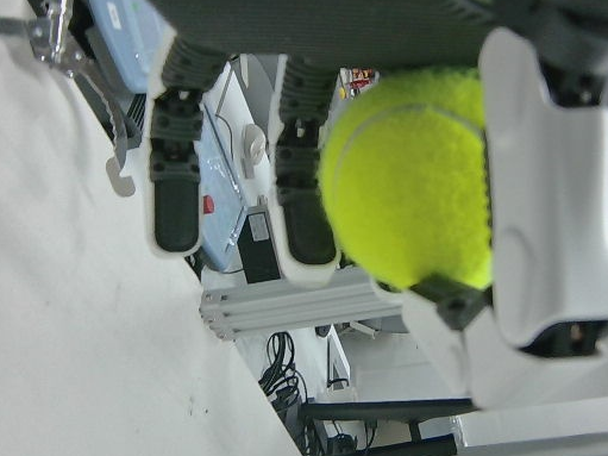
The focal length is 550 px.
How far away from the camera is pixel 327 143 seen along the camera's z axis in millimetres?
127

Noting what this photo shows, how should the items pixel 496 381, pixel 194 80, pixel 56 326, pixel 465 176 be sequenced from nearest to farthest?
1. pixel 496 381
2. pixel 465 176
3. pixel 194 80
4. pixel 56 326

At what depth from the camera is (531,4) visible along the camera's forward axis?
2.73 inches

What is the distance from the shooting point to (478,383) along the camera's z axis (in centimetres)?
9.4

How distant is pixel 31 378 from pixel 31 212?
0.364ft

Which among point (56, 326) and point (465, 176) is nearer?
point (465, 176)

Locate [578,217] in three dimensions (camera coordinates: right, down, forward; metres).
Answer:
(0.038, -0.001, 0.074)

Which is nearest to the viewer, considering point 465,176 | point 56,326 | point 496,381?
point 496,381

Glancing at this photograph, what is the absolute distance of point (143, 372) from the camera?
484 mm

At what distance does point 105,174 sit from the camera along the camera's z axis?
1.594 feet

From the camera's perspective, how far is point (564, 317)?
7.6cm

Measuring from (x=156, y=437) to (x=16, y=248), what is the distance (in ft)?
0.688

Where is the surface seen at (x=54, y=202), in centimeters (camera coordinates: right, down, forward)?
(-18.3, -1.9, 41.5)

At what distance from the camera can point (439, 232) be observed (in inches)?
4.49

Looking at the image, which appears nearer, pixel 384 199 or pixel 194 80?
pixel 384 199

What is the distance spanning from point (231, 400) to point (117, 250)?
254 millimetres

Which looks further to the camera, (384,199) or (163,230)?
(163,230)

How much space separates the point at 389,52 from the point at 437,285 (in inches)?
1.89

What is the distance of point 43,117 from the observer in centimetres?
42.2

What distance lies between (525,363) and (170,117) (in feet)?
0.431

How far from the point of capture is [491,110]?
80mm

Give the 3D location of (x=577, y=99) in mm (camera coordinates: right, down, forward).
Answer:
(37, -18, 73)
